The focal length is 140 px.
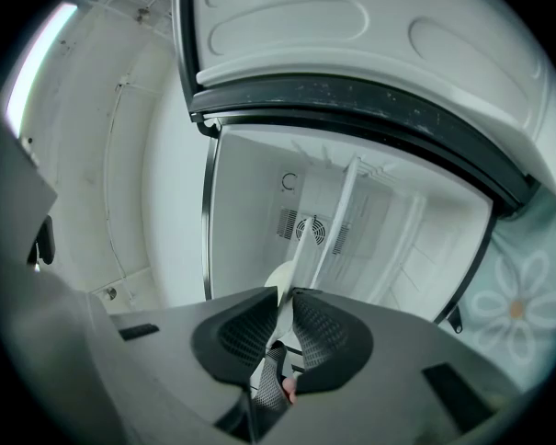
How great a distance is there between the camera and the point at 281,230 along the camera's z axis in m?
0.410

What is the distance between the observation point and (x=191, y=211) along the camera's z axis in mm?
910

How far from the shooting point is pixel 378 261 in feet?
1.070

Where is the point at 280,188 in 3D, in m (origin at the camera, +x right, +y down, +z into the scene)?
(0.007, -0.094, 0.380)

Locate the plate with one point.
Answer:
(281, 282)

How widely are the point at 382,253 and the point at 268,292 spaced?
36.7 centimetres

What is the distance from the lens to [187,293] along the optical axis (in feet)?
4.285

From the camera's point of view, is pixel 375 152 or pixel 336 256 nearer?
pixel 375 152

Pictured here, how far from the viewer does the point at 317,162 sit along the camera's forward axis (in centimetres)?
26.0

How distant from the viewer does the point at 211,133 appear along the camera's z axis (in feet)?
0.588

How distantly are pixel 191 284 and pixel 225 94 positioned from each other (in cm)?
154.4

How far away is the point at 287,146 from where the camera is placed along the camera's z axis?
0.193m

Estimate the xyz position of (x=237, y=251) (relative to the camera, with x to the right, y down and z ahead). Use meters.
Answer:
(-0.094, 0.068, 0.314)

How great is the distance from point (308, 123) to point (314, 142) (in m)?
0.027

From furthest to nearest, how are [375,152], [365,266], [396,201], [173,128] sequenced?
[173,128], [365,266], [396,201], [375,152]

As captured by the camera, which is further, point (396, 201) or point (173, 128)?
point (173, 128)

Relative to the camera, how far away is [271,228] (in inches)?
16.54

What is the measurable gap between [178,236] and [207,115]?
123.4 cm
